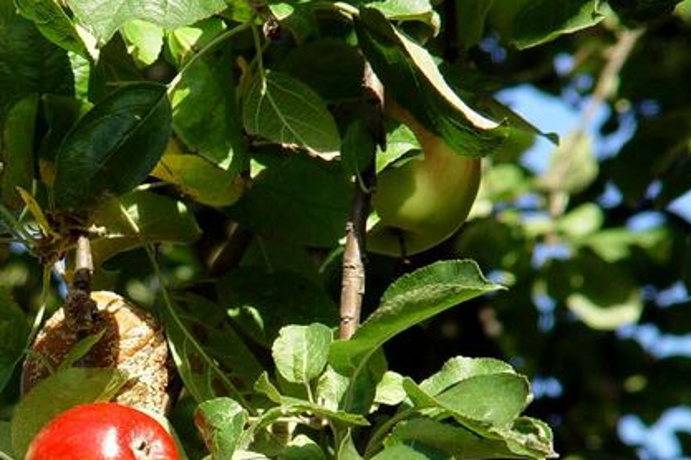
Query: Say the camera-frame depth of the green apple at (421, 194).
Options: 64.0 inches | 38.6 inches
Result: 38.6 inches
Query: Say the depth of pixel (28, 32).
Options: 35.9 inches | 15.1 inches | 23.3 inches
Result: 35.9 inches
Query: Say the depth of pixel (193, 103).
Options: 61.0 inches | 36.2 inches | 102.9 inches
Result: 36.2 inches
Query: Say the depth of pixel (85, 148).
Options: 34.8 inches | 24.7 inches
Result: 34.8 inches
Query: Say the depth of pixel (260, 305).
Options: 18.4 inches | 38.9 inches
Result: 38.9 inches
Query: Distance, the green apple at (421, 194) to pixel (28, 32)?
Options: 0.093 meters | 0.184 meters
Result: 0.184 meters
